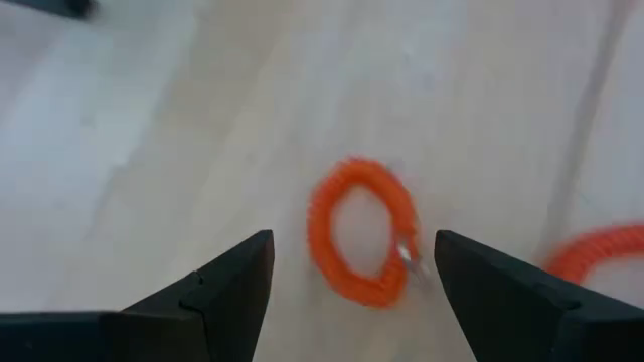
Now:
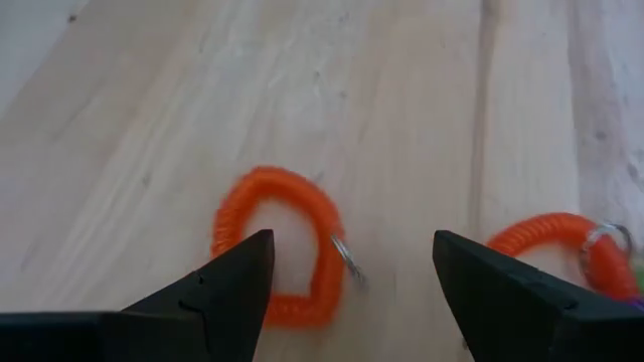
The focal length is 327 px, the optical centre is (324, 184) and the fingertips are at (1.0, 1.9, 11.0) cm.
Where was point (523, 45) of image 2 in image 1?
out of view
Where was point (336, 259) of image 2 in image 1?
[398, 256]
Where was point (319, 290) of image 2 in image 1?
[387, 278]
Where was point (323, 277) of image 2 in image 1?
[391, 267]
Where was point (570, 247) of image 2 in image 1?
out of view
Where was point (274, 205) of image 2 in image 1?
[360, 192]
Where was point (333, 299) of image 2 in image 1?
[395, 290]
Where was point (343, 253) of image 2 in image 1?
[402, 254]
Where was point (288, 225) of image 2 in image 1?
[371, 212]
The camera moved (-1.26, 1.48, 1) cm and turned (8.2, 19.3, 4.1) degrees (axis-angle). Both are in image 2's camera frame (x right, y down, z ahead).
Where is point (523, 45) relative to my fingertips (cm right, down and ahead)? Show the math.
In image 1: out of view, so can't triangulate
Depth ≈ 16.6 cm
Right of the camera = (x − centre x) × depth ÷ focal length = (523 − 324) × 16.6 ÷ 327 = 10.1 cm
Down from the camera = (y − centre y) × depth ÷ focal length = (45 − 184) × 16.6 ÷ 327 = -7.1 cm
From the fingertips = (right, down, depth) − fingertips = (10.1, -7.1, 16.6) − (1.0, 1.9, 11.0) = (9.1, -9.0, 5.6) cm
If I closed now, would that point be between the fingertips? no
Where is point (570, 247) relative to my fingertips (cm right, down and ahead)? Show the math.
In image 1: out of view, so can't triangulate
Depth ≈ 12.1 cm
Right of the camera = (x − centre x) × depth ÷ focal length = (570 − 324) × 12.1 ÷ 327 = 9.1 cm
Down from the camera = (y − centre y) × depth ÷ focal length = (247 − 184) × 12.1 ÷ 327 = 2.3 cm
From the fingertips = (right, down, depth) − fingertips = (9.1, 2.3, 12.1) − (1.0, 1.9, 11.0) = (8.1, 0.4, 1.1) cm
If I closed now, would that point be between the fingertips? no
